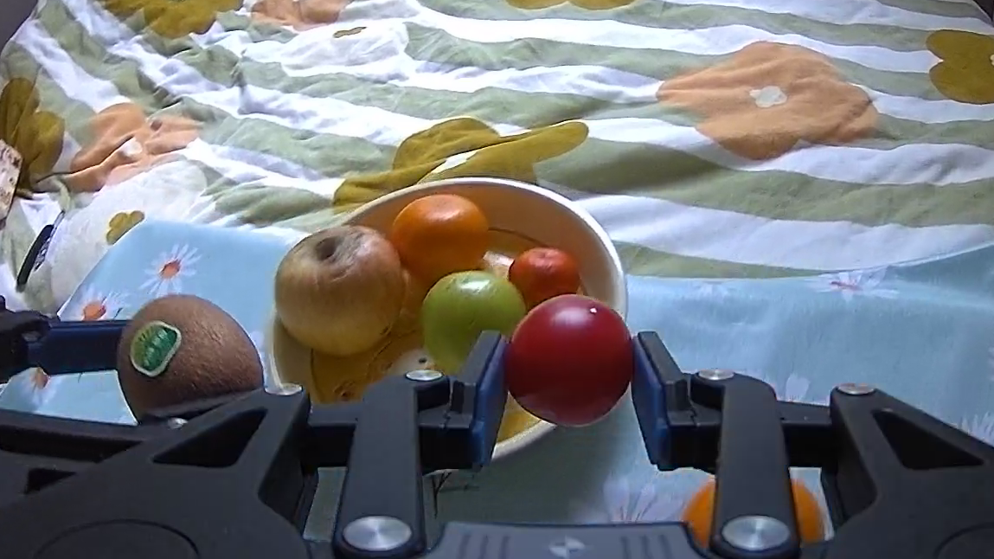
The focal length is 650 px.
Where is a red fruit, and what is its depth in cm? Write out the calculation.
Pixel: (569, 358)
Edges: (533, 416), (606, 306)
Apparent size = √((606 - 533)² + (416 - 306)²) = 132 px
Actual size ≈ 2.9 cm
Depth = focal length · actual size / apparent size = 650 · 2.9 / 132 = 14.3 cm
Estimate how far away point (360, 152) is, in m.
0.833
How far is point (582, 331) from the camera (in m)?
0.135
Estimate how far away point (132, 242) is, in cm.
44.4
